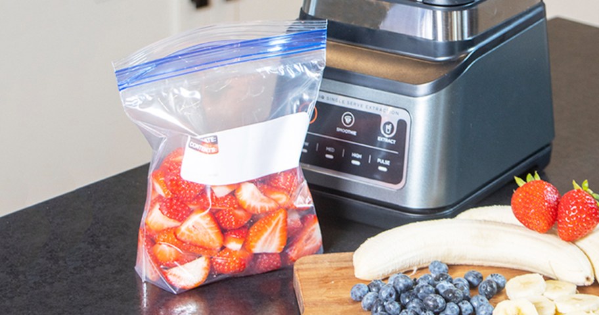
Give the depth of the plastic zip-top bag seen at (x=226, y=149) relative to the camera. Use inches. 37.2
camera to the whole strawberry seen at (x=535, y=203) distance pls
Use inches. 39.1
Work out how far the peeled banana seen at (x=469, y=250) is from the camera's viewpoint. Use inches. 38.9
